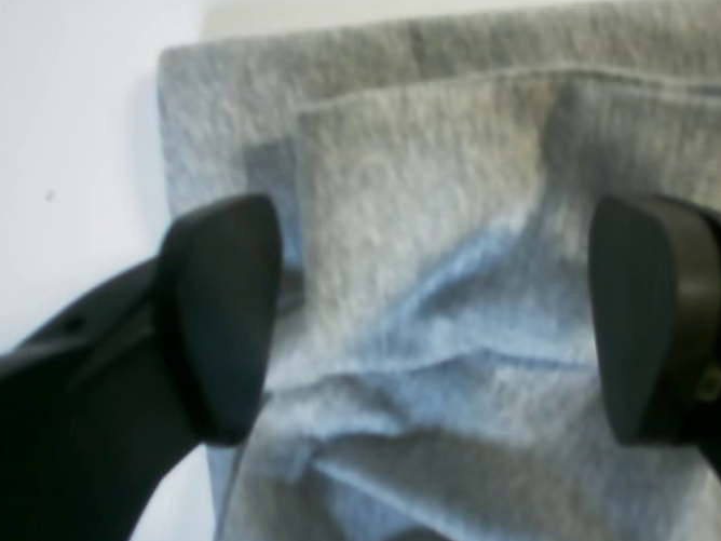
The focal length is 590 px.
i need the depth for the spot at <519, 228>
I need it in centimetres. 12.0
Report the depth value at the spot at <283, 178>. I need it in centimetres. 14.0
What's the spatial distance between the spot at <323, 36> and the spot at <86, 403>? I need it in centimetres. 10.2
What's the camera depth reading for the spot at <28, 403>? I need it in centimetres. 6.8
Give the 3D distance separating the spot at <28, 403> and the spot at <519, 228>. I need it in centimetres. 8.9
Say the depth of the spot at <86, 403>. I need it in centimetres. 7.4
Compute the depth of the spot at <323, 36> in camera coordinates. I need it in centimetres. 14.3
